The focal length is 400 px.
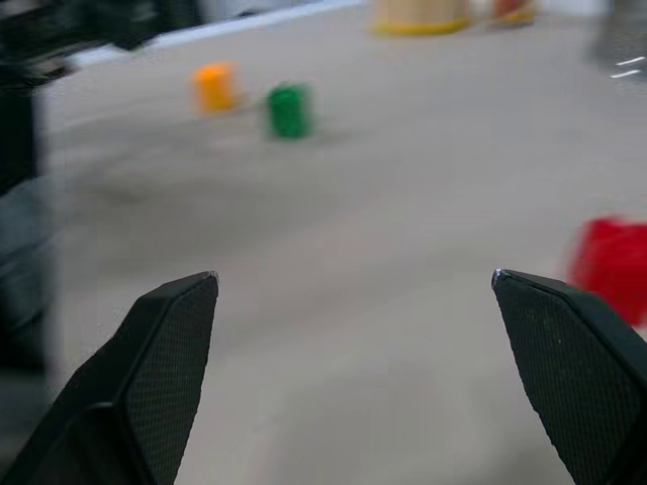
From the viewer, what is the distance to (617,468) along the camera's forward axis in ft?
0.20

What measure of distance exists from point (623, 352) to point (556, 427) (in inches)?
0.91

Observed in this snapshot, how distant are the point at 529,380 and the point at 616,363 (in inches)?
1.07

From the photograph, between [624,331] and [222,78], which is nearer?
[624,331]

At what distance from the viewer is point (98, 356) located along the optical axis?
2.47 inches

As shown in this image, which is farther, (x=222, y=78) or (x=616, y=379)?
(x=222, y=78)

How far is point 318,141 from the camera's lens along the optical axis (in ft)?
1.13

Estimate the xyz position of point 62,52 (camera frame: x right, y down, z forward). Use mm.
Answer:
(-164, -123, 254)

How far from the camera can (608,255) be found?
0.544 feet

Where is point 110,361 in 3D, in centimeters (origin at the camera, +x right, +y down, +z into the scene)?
(-3.2, 1.8, 6.2)

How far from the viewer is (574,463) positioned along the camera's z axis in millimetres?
71

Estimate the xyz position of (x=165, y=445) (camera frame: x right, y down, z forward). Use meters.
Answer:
(-0.026, 0.034, 0.067)

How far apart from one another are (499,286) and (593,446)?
0.136ft

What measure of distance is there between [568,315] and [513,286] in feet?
0.07

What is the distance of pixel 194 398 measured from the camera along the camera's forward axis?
83mm

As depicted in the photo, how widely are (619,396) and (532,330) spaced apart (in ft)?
0.08

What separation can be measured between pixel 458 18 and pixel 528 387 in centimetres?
65.0

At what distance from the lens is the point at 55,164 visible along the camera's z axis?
1.217 feet

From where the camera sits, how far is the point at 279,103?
0.34 meters

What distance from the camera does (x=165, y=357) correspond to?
6.9 cm
